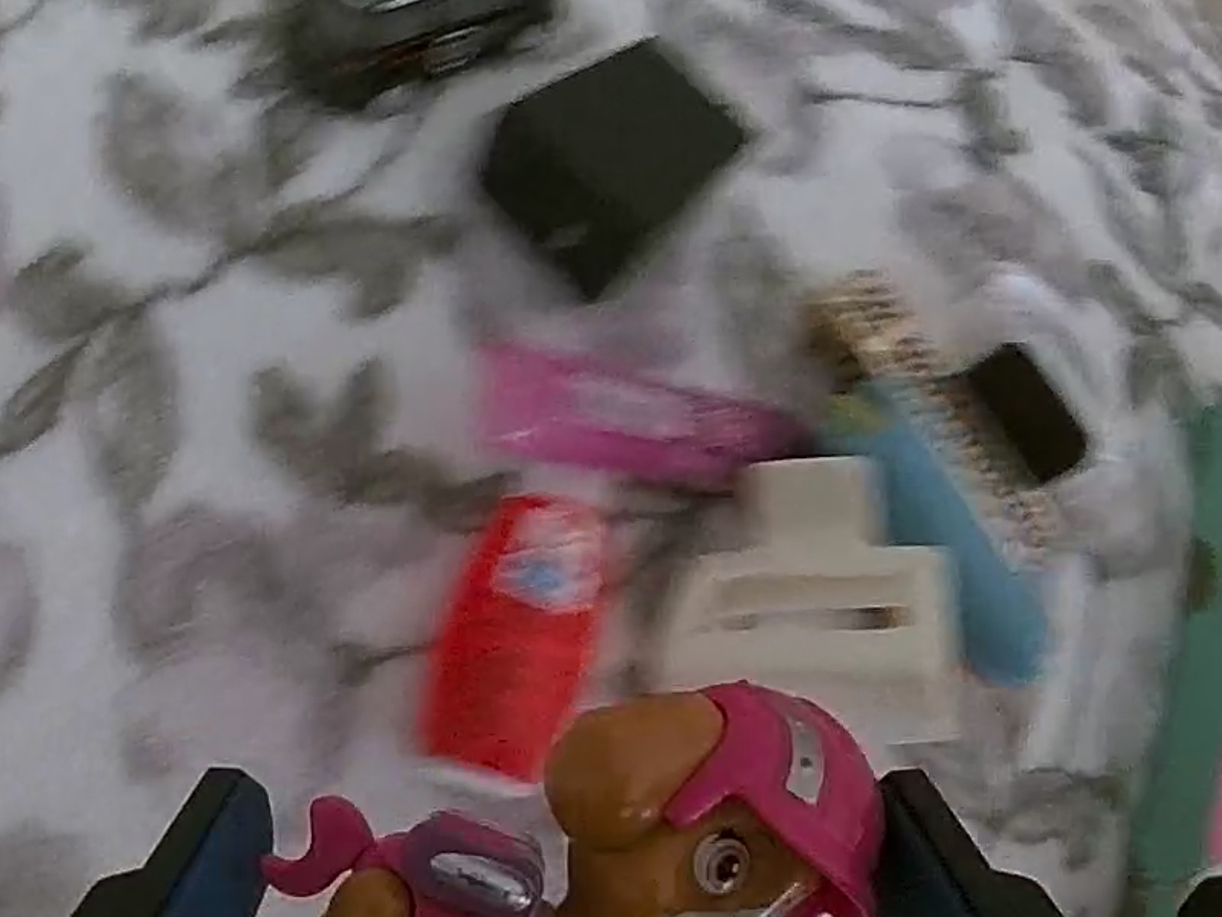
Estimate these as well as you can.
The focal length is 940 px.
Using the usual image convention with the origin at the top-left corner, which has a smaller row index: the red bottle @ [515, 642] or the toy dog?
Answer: the red bottle
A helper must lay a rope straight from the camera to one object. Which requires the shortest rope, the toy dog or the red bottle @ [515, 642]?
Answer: the toy dog
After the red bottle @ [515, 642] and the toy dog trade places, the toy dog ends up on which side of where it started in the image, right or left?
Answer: left
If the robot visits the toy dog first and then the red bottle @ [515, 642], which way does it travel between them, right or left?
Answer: left
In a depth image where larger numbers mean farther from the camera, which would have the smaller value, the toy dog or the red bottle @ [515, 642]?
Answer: the toy dog
